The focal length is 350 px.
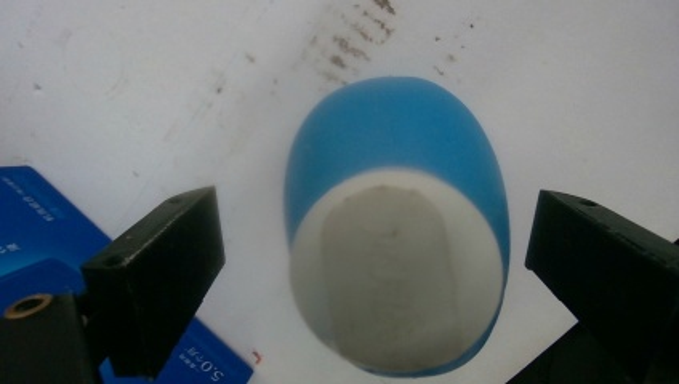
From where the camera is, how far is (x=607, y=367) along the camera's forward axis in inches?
9.12

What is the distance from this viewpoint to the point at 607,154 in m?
0.213

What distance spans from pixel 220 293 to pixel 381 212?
0.258 metres

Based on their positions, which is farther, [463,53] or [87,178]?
[87,178]

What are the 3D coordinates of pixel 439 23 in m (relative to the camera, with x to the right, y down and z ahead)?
(0.064, -0.106, 0.216)

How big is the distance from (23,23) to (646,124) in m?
0.434

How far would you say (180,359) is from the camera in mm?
239

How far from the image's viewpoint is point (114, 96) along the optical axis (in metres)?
0.258

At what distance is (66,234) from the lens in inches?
9.90

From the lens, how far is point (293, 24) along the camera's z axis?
0.230 metres

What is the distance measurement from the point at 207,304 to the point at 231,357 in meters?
0.045

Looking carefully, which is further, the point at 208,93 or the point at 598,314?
the point at 208,93

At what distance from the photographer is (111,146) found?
0.264 m

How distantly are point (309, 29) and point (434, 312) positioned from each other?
224 millimetres

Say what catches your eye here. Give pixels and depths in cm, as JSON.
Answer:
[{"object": "box", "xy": [48, 232], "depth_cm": 24.3}, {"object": "bottle", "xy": [399, 240], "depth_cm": 4.2}]

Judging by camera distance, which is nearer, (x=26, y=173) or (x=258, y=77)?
(x=258, y=77)

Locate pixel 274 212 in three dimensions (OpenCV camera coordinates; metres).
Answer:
(-0.046, 0.015, 0.253)

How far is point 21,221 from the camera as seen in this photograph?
9.27 inches
